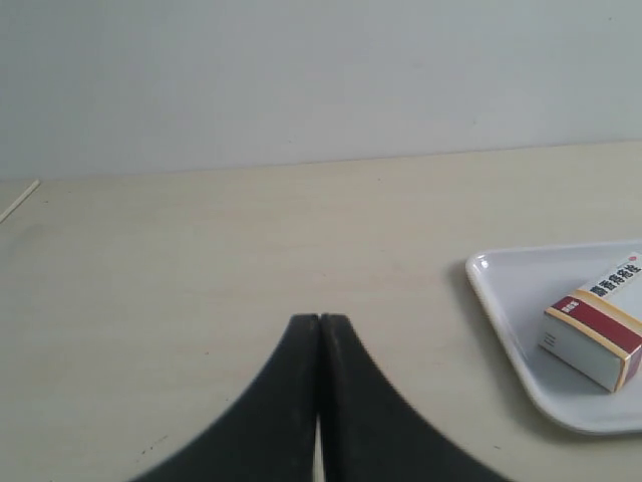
The camera is separated from pixel <401, 303> by 423 mm.
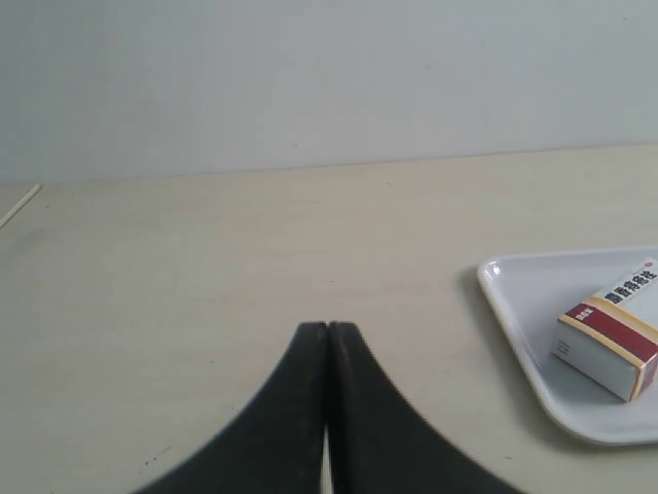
The camera is separated from pixel <68, 450> by 327 mm.
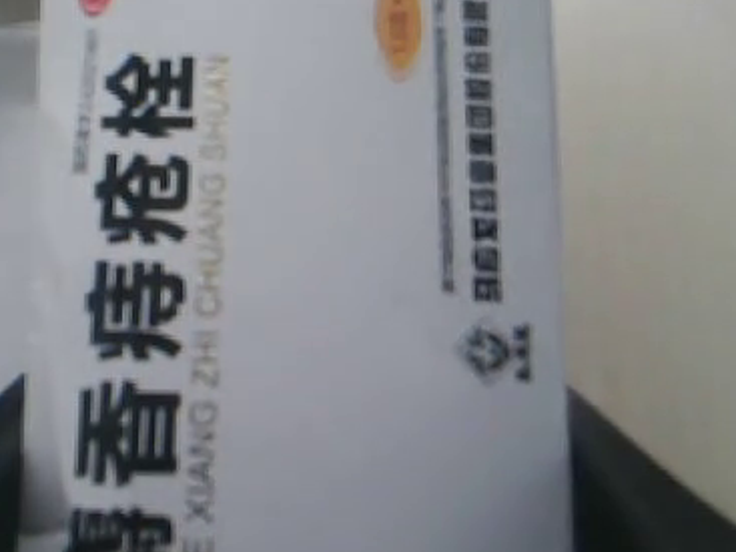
The camera is separated from pixel <582, 151> by 247 mm.
